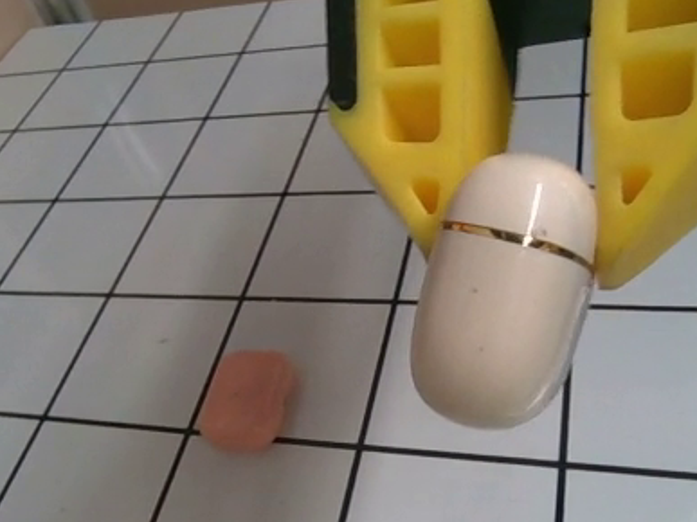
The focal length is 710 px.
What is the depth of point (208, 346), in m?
0.436
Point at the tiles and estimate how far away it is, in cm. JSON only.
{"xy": [0, 238], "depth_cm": 55.7}
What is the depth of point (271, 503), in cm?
36.0
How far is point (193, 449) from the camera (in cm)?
39.1
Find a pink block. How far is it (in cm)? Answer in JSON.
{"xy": [249, 400], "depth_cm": 37.7}
